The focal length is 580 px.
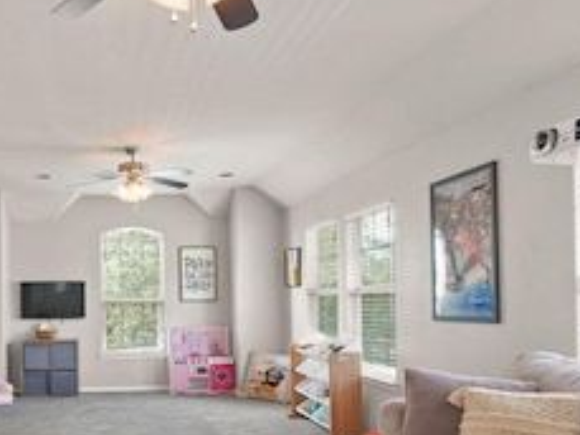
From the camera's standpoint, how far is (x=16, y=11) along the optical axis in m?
2.70

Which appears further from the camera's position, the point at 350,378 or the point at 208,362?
the point at 208,362

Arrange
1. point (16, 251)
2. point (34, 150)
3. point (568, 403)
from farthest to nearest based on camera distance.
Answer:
point (16, 251), point (34, 150), point (568, 403)

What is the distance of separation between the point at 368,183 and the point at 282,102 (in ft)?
4.94

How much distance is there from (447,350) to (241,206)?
153 inches

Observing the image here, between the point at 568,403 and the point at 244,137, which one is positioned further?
the point at 244,137

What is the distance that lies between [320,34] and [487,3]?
0.76 meters

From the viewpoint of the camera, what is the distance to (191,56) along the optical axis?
359 cm

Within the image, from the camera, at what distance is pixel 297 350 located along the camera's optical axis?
6679mm

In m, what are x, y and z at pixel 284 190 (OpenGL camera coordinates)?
(-0.18, 0.28, -7.42)

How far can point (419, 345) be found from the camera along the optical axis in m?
4.94

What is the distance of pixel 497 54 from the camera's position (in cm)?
376

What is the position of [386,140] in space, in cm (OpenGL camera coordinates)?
(64, 57, -523)

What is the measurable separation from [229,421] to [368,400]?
135cm

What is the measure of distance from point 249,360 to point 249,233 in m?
1.67

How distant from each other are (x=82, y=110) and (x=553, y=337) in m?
3.31

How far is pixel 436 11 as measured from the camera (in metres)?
3.38

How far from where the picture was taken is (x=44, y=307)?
725cm

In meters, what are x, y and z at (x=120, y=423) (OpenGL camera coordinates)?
(-1.70, -2.09, -5.40)

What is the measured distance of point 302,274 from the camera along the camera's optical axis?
24.1ft

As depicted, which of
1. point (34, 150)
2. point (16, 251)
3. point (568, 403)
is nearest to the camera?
point (568, 403)

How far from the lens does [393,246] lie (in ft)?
17.8
